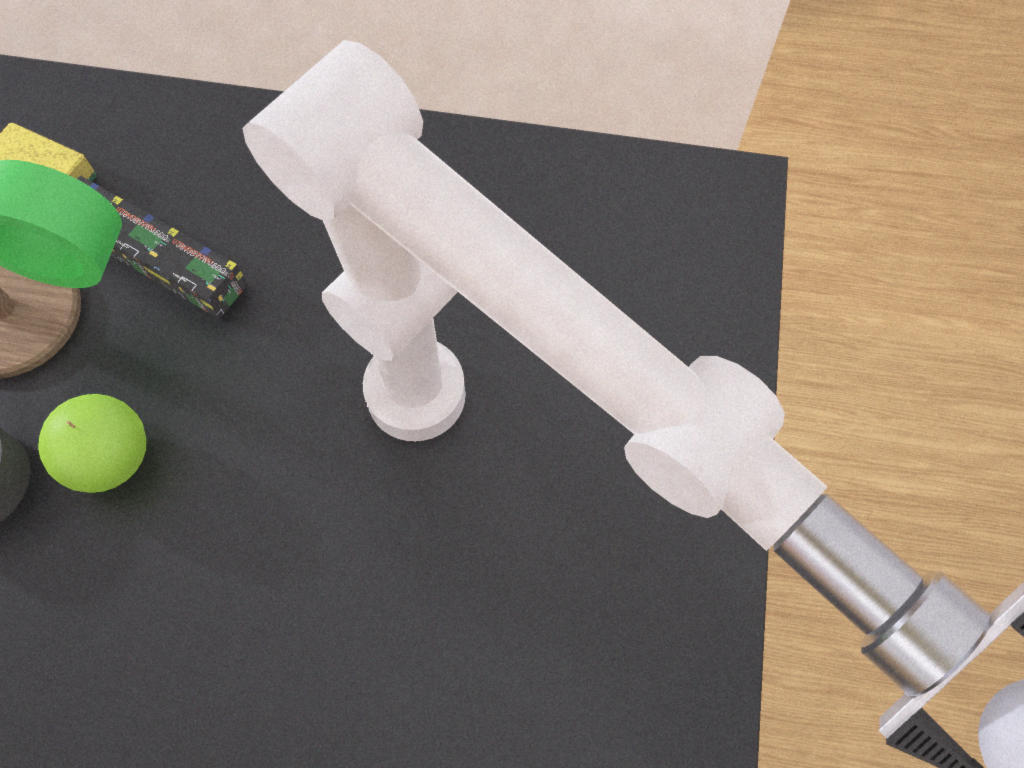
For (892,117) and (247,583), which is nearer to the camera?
(247,583)

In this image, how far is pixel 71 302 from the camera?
2.716 feet

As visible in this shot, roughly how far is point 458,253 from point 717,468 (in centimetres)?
18.4

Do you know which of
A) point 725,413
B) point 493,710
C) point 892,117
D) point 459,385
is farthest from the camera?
point 892,117

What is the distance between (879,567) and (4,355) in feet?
2.371

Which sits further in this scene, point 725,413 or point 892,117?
point 892,117

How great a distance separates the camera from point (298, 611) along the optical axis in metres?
0.732

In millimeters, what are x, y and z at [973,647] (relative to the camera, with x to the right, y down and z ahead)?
(234, 134, 468)

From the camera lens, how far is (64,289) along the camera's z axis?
83.3 centimetres

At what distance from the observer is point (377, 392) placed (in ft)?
2.527

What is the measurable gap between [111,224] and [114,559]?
0.268 metres

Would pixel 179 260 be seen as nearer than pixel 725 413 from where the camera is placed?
No

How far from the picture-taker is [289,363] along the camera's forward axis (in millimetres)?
819

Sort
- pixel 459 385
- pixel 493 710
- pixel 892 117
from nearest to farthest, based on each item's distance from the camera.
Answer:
pixel 493 710, pixel 459 385, pixel 892 117

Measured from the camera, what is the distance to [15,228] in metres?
0.740

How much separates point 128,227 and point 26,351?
0.459 feet

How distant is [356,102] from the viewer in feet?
1.546

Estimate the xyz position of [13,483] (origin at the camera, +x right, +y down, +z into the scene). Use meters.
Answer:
(-0.406, 0.081, 0.752)

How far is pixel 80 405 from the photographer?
727mm

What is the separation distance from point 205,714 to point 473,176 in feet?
1.747

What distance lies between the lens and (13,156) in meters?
0.870

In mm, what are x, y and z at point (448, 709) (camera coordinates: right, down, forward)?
(-48, 248, 703)

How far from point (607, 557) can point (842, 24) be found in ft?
5.688
